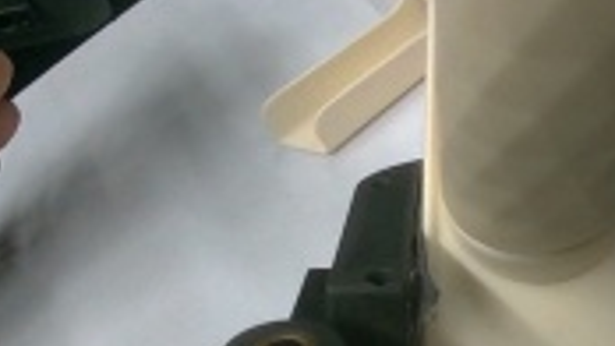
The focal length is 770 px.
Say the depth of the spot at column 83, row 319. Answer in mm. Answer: about 342 millimeters
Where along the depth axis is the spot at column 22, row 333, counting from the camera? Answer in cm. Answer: about 35.7 centimeters
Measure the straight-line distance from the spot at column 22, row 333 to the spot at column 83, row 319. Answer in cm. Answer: about 3.4 centimeters
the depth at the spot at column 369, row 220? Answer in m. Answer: about 0.094 meters
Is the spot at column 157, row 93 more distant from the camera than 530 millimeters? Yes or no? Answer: no
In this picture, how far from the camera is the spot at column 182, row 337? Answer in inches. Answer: about 12.1 inches
